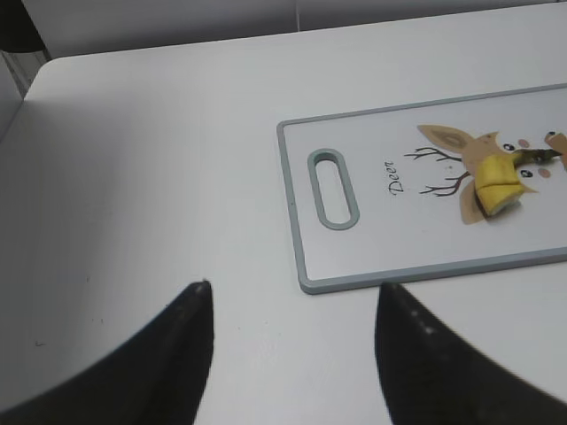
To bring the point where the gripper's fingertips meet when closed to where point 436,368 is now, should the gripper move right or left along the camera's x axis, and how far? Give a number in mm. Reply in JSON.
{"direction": "right", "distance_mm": 24}

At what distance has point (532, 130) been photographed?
47.4 cm

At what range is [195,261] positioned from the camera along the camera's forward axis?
40.3 centimetres

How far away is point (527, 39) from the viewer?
592 millimetres

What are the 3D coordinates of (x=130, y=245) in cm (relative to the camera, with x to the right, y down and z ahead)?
(-14.9, 4.5, 41.9)

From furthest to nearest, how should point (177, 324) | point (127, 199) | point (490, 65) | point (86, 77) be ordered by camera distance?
point (86, 77) > point (490, 65) > point (127, 199) > point (177, 324)

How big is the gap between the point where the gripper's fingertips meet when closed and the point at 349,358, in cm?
24.0

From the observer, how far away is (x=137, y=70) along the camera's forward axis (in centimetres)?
61.2

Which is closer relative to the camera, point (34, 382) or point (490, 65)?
point (34, 382)

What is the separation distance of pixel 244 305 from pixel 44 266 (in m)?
0.20

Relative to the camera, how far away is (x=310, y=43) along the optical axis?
62.4 centimetres

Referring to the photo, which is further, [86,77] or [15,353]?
[86,77]

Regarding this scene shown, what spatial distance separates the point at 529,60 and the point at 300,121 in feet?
1.02

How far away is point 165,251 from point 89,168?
15.6 cm

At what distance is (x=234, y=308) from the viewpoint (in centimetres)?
37.0

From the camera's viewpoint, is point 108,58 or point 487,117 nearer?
point 487,117

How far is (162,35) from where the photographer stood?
2.200ft

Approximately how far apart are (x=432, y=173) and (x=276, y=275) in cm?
19.2

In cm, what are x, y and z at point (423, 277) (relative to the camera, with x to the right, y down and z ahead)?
(11.7, 6.8, 37.4)

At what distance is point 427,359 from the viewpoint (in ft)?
0.27

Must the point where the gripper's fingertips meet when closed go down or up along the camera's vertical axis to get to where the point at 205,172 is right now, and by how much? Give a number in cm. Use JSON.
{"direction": "up", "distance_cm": 6.2}

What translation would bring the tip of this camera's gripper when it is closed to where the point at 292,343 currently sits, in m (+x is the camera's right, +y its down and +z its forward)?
(0.003, 0.083, 0.227)

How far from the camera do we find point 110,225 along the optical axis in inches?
17.21

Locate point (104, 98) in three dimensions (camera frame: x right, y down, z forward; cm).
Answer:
(-23.9, -13.1, 57.5)

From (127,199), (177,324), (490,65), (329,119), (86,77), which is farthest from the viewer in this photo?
(86,77)

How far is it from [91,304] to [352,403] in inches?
9.20

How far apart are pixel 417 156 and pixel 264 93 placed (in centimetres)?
21.3
